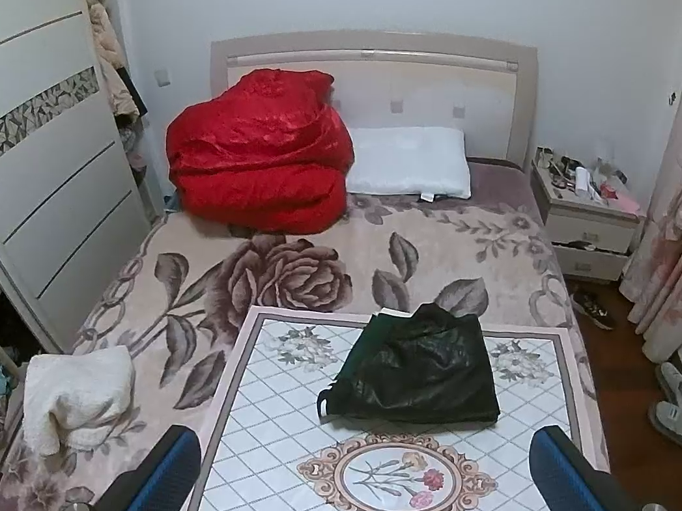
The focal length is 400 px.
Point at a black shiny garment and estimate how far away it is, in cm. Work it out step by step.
Position in the image: (419, 373)
Edges: (344, 363), (490, 363)
Size in the image = 490 − 344 = 146 px
Real size ≈ 29.9 cm
Distance = focal length × real size / size in the image = 400 × 29.9 / 146 = 81.9 cm
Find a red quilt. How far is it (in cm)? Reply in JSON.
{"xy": [260, 153], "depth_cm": 110.7}
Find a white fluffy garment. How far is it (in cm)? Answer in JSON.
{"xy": [73, 391], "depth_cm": 70.4}
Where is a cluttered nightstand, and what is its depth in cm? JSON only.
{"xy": [589, 214], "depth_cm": 140.1}
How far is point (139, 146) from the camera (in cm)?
181.5
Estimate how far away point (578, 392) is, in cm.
79.8
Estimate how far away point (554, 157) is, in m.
1.52
